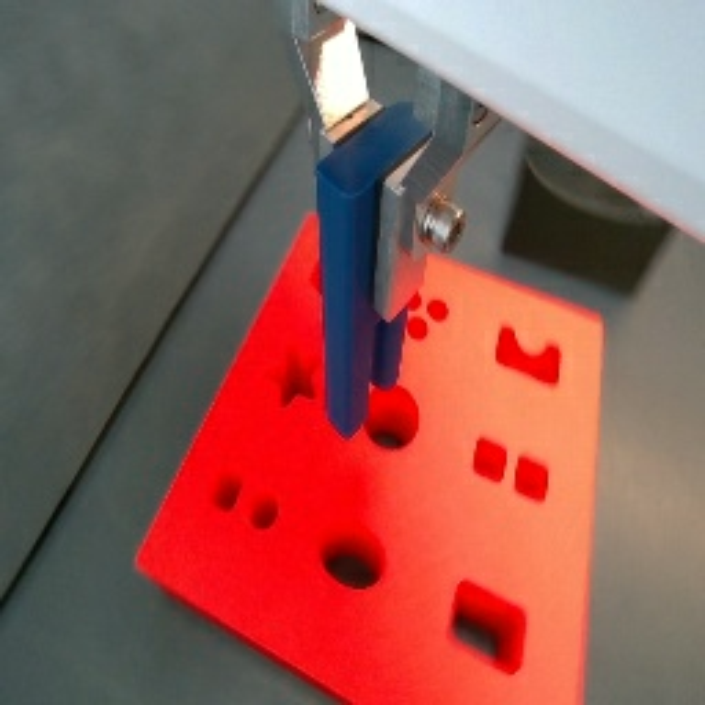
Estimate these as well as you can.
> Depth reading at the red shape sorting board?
about 235 mm
